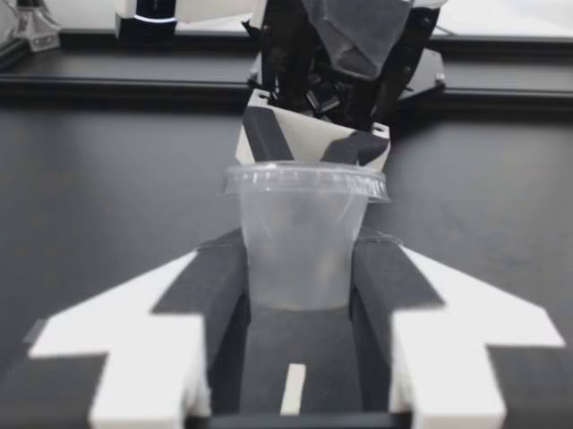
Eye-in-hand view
Query: The surface at (217, 84) and the surface at (124, 180): which of them is farther from the lens?
Result: surface at (217, 84)
Query: Depth reading at the surface at (183, 124)? (Unit: centimeters) Just the number.
Result: 51.9
Query: From this vantage point, how far off is the surface at (68, 20)? (Unit: centimeters) Just the number.
Result: 78.4
